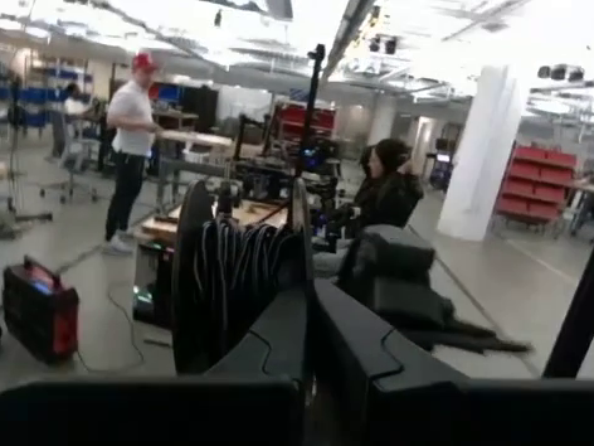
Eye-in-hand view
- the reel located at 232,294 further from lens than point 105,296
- No
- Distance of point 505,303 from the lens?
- 3.907 metres, roughly.
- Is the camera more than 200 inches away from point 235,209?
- No
